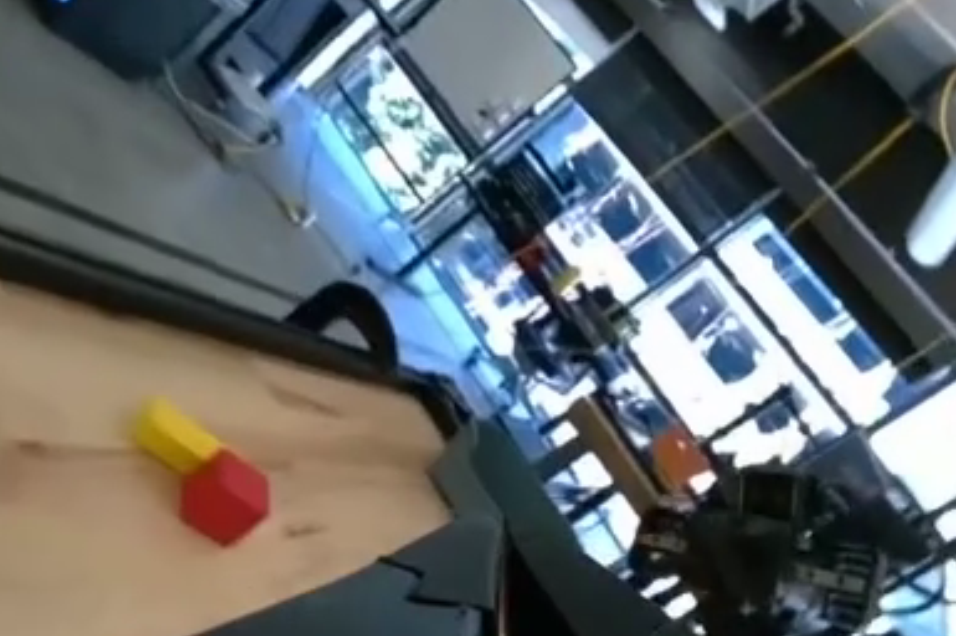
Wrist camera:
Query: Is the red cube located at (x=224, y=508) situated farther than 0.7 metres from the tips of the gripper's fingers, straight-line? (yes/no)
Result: No.
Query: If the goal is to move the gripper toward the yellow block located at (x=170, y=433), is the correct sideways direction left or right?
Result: Left.
